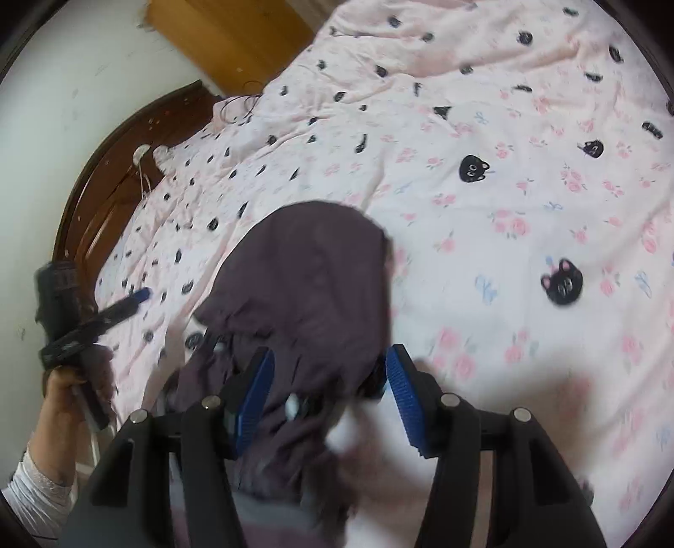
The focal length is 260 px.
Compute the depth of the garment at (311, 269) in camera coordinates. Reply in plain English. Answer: Measured from the camera, the garment at (311, 269) is 0.202 metres away.
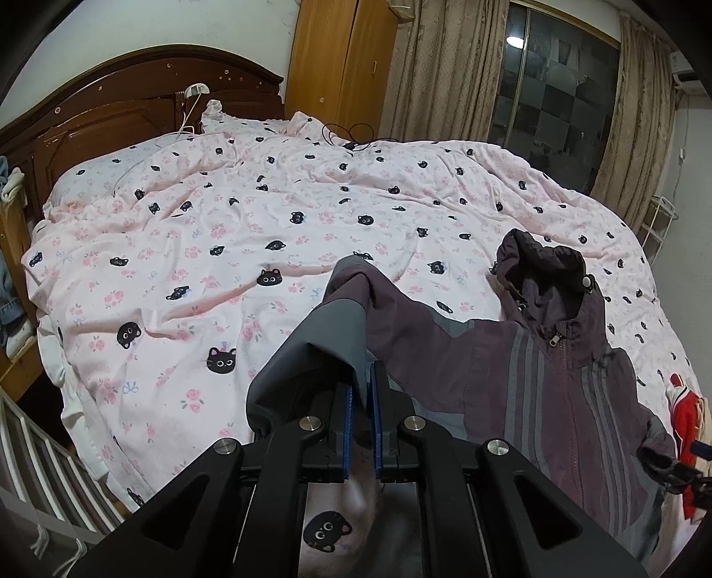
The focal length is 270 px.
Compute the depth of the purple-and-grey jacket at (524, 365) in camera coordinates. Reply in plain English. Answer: Measured from the camera, the purple-and-grey jacket at (524, 365) is 0.238 metres away.
